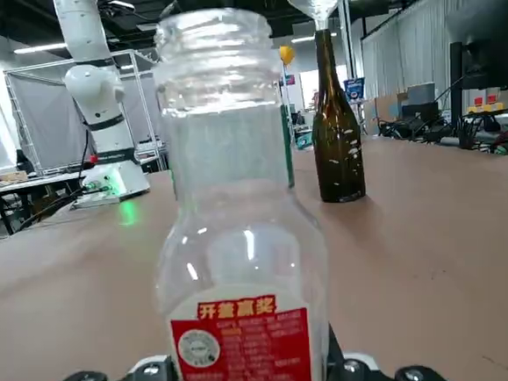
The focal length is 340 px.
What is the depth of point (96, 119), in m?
0.993
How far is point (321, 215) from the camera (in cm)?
56.3
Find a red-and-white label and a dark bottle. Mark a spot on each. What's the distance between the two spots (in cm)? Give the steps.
Red-and-white label: pixel (244, 350), depth ≈ 10.2 cm
Dark bottle: pixel (336, 136), depth ≈ 58.9 cm
Gap across the image ≈ 20.3 cm
Depth gap = 58.9 - 10.2 = 48.7 cm
Distance = √(gap across the image² + depth gap²) = √(20.3² + 48.7²) = 52.8 cm
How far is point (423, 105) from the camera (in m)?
1.485
